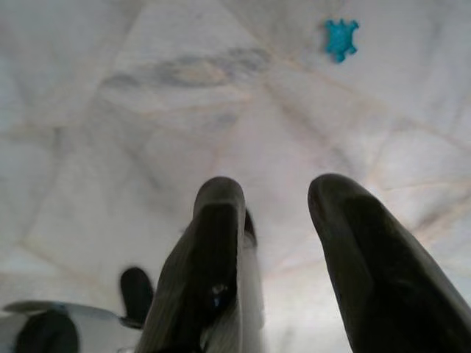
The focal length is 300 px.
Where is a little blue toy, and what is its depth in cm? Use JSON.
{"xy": [341, 33], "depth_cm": 61.1}
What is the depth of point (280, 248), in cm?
62.4
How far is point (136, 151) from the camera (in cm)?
65.1
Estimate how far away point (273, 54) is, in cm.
63.5
